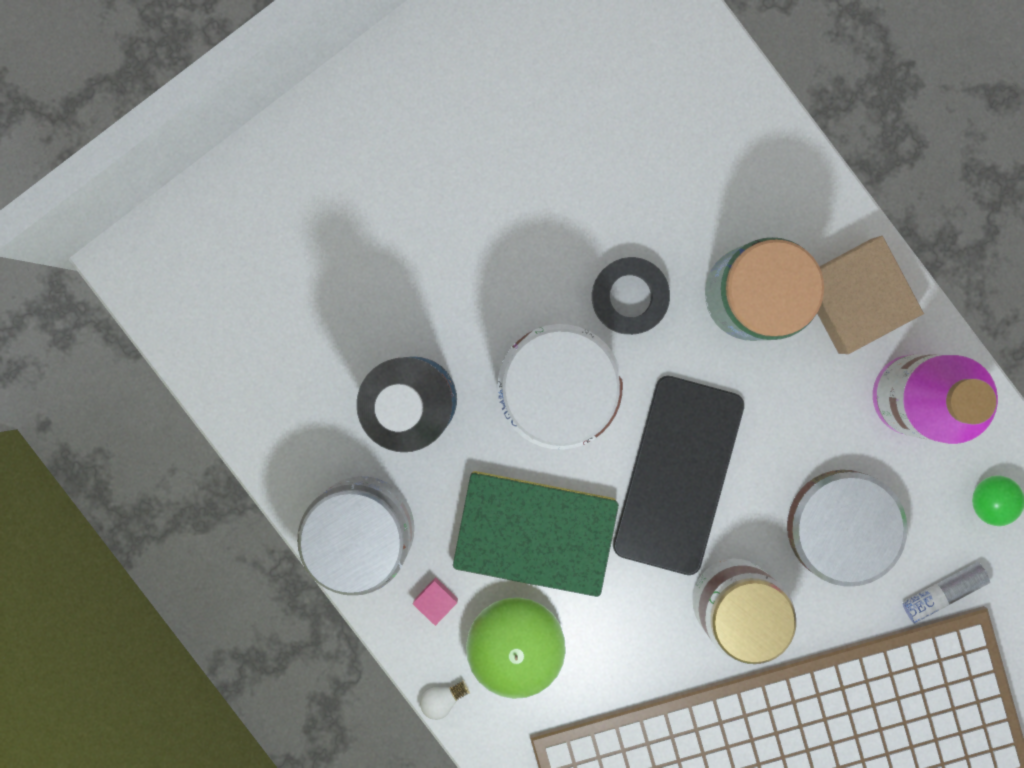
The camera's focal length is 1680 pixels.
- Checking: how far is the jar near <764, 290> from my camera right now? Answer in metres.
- about 1.15 m
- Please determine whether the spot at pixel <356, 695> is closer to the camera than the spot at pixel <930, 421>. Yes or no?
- no
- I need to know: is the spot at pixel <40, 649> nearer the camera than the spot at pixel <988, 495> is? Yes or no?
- no
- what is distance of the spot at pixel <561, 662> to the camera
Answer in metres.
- about 1.23 m
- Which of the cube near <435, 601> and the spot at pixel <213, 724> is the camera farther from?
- the spot at pixel <213, 724>
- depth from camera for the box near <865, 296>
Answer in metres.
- about 1.23 m
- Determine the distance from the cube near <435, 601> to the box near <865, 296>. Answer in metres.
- about 0.39 m
